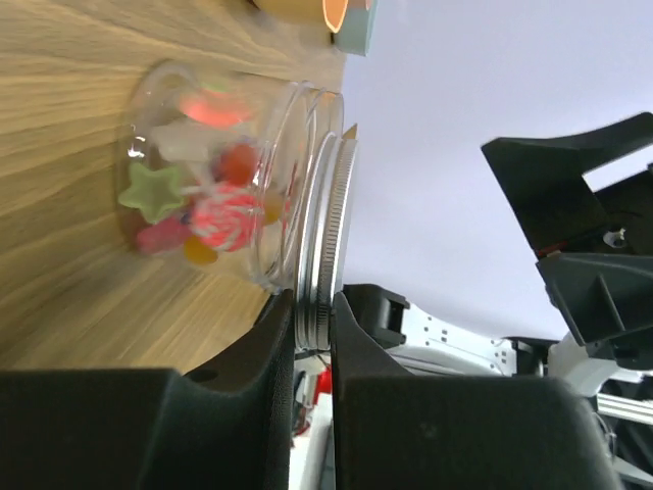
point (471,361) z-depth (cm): 53.1
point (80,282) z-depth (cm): 12.6
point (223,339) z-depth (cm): 29.8
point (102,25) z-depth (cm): 11.2
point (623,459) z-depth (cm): 58.6
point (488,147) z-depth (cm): 24.2
